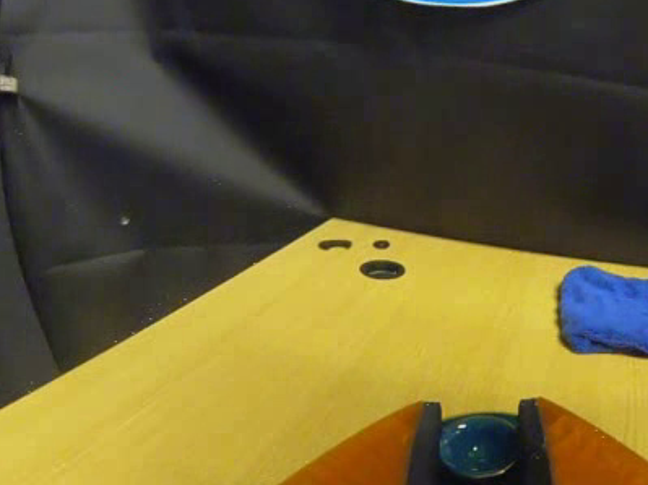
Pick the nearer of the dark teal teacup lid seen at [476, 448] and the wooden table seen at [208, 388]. The dark teal teacup lid.
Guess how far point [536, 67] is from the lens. ~0.491 m.
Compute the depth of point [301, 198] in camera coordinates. ~0.759 m.
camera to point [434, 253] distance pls ~0.673 m.
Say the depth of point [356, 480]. ~0.108 m.
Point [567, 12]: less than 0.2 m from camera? No.
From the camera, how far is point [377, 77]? ~0.586 m.
